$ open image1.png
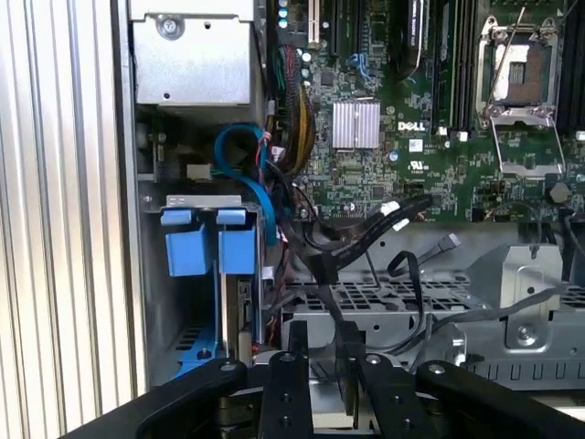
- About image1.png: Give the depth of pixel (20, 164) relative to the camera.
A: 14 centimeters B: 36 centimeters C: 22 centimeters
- B
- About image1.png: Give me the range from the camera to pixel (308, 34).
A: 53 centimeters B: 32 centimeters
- B
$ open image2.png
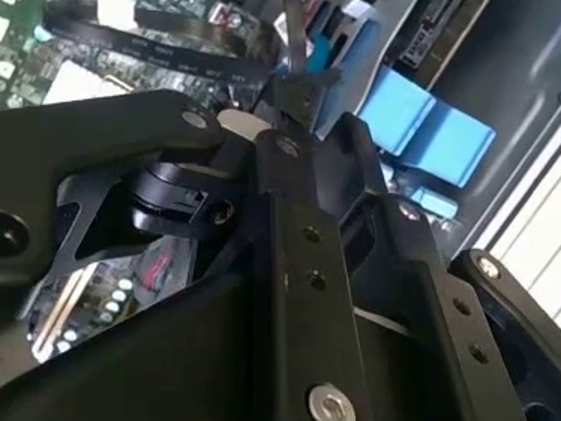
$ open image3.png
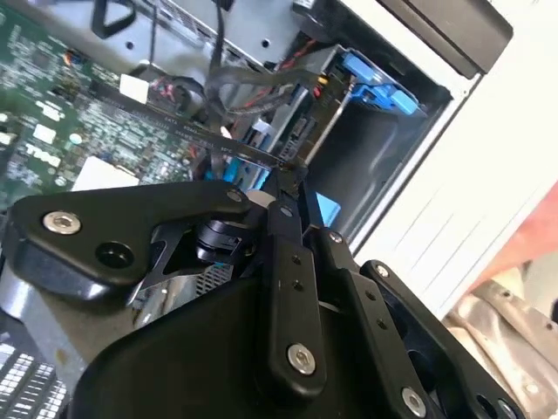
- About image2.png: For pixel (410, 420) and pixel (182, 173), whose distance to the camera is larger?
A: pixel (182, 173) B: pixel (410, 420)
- A
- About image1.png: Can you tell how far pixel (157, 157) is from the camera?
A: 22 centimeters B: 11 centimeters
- A
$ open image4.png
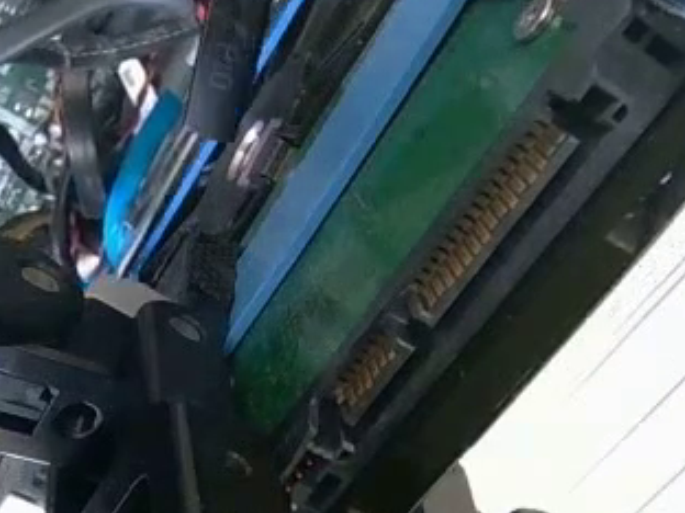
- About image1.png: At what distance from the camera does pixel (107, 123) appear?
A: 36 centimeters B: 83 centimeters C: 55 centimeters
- A
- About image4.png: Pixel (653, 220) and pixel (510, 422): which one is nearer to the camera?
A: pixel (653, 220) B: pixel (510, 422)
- A
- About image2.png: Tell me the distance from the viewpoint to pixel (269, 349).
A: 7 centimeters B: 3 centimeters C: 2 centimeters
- A
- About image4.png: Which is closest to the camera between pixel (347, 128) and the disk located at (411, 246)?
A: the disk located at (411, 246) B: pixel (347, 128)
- A
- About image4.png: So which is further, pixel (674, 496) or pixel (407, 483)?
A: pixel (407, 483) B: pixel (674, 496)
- B
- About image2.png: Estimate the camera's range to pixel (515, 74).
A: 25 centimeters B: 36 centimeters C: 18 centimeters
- A
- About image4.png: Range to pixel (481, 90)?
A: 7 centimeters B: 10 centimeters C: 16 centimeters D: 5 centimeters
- B
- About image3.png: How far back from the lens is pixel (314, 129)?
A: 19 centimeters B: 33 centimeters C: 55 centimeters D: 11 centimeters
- A
